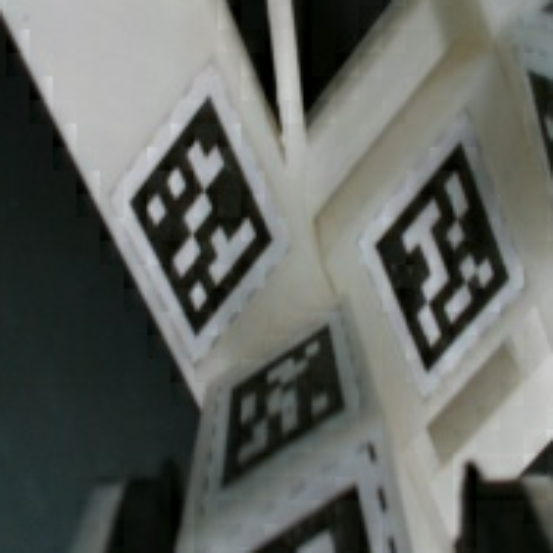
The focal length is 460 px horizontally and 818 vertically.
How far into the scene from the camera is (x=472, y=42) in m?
0.091

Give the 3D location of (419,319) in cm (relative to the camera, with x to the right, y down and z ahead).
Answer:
(3.0, 0.5, 9.7)

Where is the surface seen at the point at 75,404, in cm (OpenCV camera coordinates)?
(-9.0, 3.2, 21.2)

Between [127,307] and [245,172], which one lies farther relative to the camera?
[127,307]

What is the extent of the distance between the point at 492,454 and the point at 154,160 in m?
0.155

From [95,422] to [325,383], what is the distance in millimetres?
166

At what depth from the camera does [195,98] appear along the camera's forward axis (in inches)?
3.44

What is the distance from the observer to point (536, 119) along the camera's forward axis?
84mm

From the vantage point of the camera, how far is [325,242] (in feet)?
0.315

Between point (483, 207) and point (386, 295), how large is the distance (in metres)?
0.022

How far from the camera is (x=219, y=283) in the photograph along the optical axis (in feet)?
0.311

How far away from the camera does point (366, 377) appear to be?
0.073 metres

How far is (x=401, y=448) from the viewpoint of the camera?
4.03 inches

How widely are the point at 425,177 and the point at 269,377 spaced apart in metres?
0.038

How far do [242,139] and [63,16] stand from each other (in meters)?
0.034

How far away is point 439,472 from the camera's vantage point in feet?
0.612

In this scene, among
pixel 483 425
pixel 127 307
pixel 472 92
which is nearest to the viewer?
pixel 472 92

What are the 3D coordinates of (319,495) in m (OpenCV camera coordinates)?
(0.006, 0.018, 0.066)

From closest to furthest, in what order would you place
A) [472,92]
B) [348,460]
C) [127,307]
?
[348,460] < [472,92] < [127,307]

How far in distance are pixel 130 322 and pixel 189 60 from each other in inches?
5.20

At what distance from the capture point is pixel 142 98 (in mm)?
87

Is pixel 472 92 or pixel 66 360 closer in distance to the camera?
pixel 472 92
